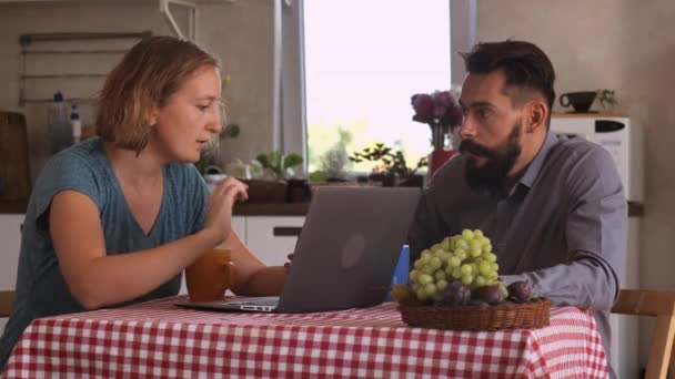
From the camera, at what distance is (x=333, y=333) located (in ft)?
4.82

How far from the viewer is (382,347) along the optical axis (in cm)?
145

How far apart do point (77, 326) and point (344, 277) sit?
43 cm

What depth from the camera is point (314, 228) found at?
166cm

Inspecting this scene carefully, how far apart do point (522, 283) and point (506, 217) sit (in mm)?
783

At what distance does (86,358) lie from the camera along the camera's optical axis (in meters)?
1.57

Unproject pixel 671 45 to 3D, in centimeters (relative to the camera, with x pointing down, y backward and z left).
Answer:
(-53, -418, -124)

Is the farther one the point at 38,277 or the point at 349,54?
the point at 349,54

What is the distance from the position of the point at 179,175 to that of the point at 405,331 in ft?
3.36

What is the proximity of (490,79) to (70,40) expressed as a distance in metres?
2.97

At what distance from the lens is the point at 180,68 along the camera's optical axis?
2143 mm

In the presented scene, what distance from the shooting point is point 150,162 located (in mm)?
2205

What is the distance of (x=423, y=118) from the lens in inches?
158

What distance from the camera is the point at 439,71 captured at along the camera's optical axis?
4.58 m

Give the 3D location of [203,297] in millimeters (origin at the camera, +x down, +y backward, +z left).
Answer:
(191, -1981, 236)

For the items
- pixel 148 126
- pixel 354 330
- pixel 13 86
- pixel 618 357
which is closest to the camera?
pixel 354 330

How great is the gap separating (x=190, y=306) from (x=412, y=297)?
0.51 m

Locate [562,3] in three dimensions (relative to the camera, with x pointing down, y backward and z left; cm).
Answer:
(-71, -430, -86)

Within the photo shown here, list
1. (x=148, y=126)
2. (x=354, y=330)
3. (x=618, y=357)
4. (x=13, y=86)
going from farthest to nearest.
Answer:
(x=13, y=86)
(x=618, y=357)
(x=148, y=126)
(x=354, y=330)

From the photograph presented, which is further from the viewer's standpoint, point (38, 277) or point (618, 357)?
point (618, 357)

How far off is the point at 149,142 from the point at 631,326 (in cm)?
248

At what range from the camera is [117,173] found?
2.18m

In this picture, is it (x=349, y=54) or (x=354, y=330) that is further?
(x=349, y=54)
